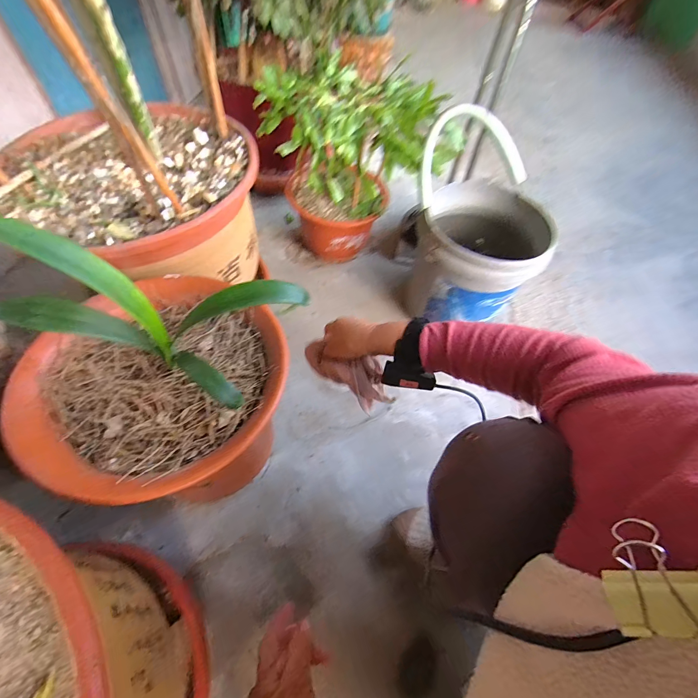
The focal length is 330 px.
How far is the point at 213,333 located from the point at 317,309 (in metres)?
0.432

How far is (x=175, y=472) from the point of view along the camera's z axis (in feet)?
1.073

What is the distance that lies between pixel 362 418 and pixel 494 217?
542mm

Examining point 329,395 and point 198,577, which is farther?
point 329,395

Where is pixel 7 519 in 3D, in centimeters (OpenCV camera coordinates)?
(-24.5, 12.2, 23.7)

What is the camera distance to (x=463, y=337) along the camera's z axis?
0.368 meters

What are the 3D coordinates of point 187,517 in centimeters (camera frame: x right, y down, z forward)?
(-27.7, 28.9, 56.6)

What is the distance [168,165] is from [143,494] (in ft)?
1.669

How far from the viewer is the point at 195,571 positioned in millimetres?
528

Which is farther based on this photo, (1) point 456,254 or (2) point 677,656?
(1) point 456,254

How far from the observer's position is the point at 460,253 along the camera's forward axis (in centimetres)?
60.1

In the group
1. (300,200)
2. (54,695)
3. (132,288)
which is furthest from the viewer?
(300,200)

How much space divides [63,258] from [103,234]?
0.189m

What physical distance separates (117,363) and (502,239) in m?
0.786

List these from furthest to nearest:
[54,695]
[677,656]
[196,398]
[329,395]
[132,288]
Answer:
1. [329,395]
2. [196,398]
3. [132,288]
4. [54,695]
5. [677,656]

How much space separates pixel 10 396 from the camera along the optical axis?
0.350 m

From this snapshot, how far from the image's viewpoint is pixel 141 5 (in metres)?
1.142

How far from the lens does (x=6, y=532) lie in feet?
0.764

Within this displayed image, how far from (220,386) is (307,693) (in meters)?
0.290

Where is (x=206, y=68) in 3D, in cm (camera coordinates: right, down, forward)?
(-21.1, -41.6, 49.0)

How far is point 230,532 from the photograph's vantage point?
22.28 inches

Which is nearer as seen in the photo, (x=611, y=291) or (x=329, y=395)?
(x=329, y=395)

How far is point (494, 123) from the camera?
0.665 metres
